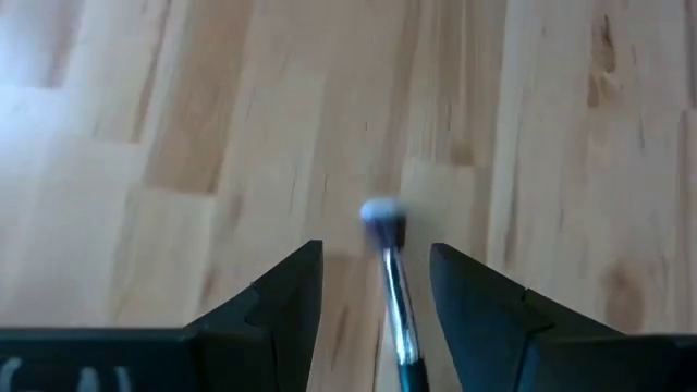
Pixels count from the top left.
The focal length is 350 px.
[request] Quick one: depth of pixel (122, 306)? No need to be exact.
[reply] Approximately 6 inches.
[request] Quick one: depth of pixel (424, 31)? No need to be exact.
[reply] Approximately 7 inches.
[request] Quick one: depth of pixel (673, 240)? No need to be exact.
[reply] Approximately 6 inches.
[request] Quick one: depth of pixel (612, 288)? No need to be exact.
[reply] Approximately 6 inches.
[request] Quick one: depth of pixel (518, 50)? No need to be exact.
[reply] Approximately 7 inches.
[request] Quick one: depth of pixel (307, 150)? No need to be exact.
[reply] Approximately 7 inches.
